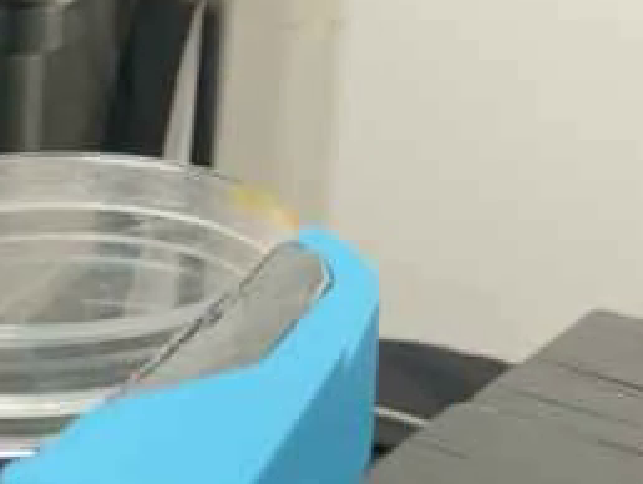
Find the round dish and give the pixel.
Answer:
(16, 310)

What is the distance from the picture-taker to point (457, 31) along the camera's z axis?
1.064m

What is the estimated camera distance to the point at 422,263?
112.0 cm

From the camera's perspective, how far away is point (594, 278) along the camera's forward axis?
3.409 feet

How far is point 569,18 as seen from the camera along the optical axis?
1.012m

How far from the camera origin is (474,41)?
41.62 inches

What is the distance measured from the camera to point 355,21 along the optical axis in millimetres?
1113

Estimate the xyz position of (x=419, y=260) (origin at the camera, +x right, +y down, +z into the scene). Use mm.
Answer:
(98, 18, 1121)

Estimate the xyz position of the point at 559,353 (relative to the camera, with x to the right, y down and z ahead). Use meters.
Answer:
(0.148, 0.068, 0.702)

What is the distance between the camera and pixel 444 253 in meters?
1.106

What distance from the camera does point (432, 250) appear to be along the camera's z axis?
1112 millimetres

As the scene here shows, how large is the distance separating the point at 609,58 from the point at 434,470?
1.922 feet
